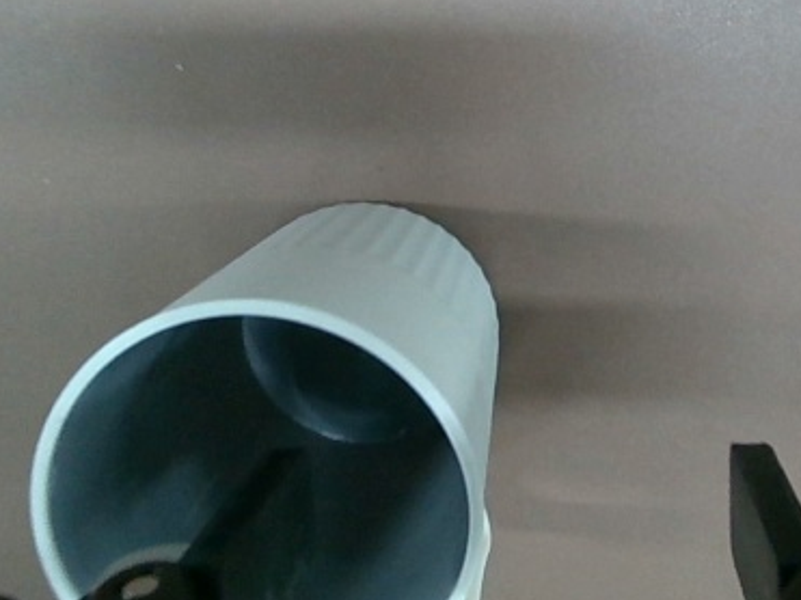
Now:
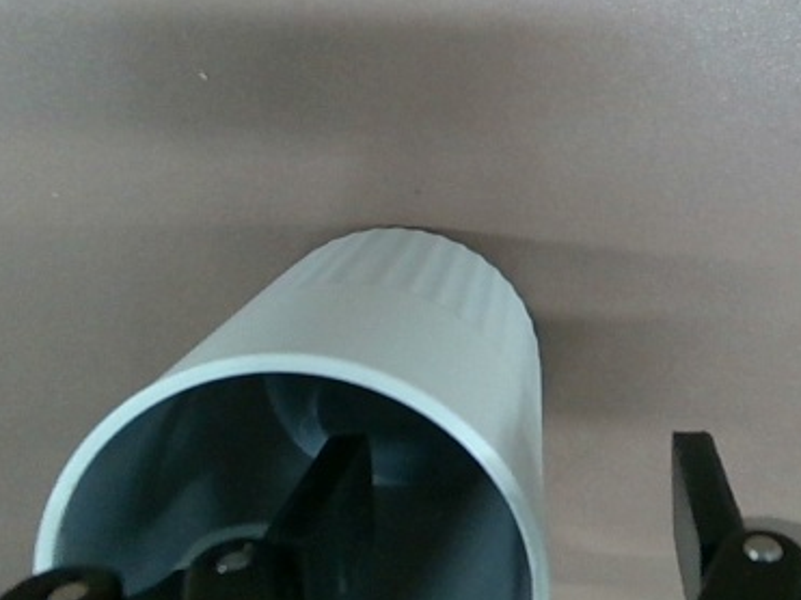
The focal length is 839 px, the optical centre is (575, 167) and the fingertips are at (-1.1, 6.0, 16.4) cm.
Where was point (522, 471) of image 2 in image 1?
[475, 433]
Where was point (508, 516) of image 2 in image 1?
[460, 478]
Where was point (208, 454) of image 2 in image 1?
[189, 407]
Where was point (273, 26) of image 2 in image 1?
[243, 20]
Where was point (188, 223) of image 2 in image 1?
[170, 202]
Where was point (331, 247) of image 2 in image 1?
[305, 219]
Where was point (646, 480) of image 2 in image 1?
[611, 435]
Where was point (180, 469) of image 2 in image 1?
[162, 418]
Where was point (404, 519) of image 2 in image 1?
[375, 470]
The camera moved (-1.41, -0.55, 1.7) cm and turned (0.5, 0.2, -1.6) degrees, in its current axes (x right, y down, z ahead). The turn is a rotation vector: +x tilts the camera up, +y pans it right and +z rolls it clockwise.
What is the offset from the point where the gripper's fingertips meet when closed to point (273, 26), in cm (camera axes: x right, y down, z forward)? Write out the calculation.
Same point in image 1: (243, 20)
Lens distortion: small
Corrected for the turn = (243, 20) rotated by (-0.5, -0.2, 1.6) degrees = (244, 18)
Parallax in x = 244 - 273 = -29 px
Pixels from centre = 244 - 575 = -331 px
Depth = (focal length · move right - pixels from centre · move ahead) / parallax = (839 · (-1.41) - (-331) · 1.7) / (-29) = (-1182.99 - (-562.7)) / (-29) = -620.29 / (-29) = 21.4 cm
Right of the camera = (x - centre x) · depth / focal length = (273 - 575) · 21.4 / 839 = -7.7 cm
Down from the camera = (y - centre y) · depth / focal length = (26 - 167) · 21.4 / 839 = -3.6 cm
From the fingertips = (right, down, depth) - fingertips = (-7.7, -3.6, 21.4) - (-1.1, 6.0, 16.4) = (-6.6, -9.6, 5.0) cm
Between the fingers? no
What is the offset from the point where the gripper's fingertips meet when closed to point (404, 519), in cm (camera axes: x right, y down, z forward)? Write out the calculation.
Same point in image 1: (375, 470)
Lens distortion: small
Corrected for the turn = (375, 470) rotated by (-0.5, -0.2, 1.6) degrees = (363, 473)
Parallax in y = 473 - 519 = -46 px
Pixels from centre = 473 - 167 = 306 px
Depth = (focal length · move down - pixels from centre · move ahead) / parallax = (839 · (-0.55) - 306 · 1.7) / (-46) = (-461.45 - 520.2) / (-46) = -981.65 / (-46) = 21.3 cm
Right of the camera = (x - centre x) · depth / focal length = (404 - 575) · 21.3 / 839 = -4.3 cm
Down from the camera = (y - centre y) · depth / focal length = (519 - 167) · 21.3 / 839 = 8.9 cm
From the fingertips = (right, down, depth) - fingertips = (-4.3, 8.9, 21.3) - (-1.1, 6.0, 16.4) = (-3.2, 2.9, 4.9) cm
Between the fingers? no
